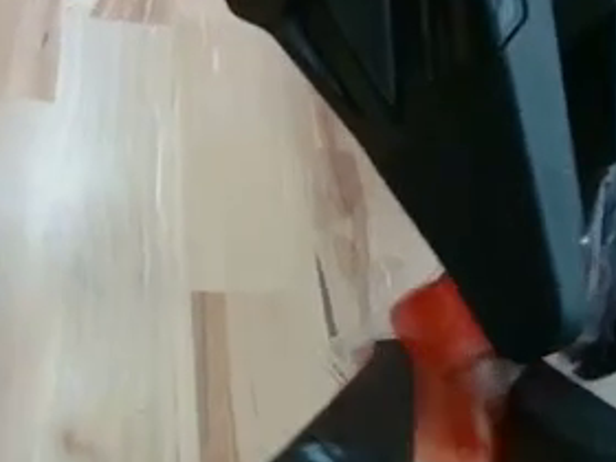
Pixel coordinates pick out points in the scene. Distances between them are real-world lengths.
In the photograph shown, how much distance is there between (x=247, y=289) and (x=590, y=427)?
0.176 m

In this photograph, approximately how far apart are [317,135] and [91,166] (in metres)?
0.085

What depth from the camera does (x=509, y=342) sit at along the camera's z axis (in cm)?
8.6

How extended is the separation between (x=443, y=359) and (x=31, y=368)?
15.3cm

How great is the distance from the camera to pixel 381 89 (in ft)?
0.352

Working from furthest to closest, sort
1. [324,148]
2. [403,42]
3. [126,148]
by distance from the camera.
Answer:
[324,148] > [126,148] > [403,42]

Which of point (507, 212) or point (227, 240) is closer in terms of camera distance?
point (507, 212)

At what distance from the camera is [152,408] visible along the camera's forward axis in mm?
213

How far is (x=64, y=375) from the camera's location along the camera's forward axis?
0.213 meters

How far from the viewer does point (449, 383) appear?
0.309 feet

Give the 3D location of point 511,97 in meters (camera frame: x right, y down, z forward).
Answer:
(0.025, -0.016, 0.086)

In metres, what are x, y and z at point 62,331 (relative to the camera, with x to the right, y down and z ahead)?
(-0.071, 0.030, 0.221)

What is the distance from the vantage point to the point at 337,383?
22.8 centimetres

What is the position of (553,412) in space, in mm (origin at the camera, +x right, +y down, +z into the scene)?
(28, 21, 78)

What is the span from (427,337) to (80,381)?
143mm

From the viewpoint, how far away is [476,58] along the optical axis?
0.089 metres

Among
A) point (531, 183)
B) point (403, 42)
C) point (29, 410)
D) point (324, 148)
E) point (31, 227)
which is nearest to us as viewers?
point (531, 183)

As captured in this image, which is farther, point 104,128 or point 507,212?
point 104,128

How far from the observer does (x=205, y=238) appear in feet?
0.821

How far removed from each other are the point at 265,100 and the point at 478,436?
0.220 metres

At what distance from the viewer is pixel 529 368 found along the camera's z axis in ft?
0.299

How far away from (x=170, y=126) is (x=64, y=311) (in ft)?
0.276

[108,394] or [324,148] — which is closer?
[108,394]
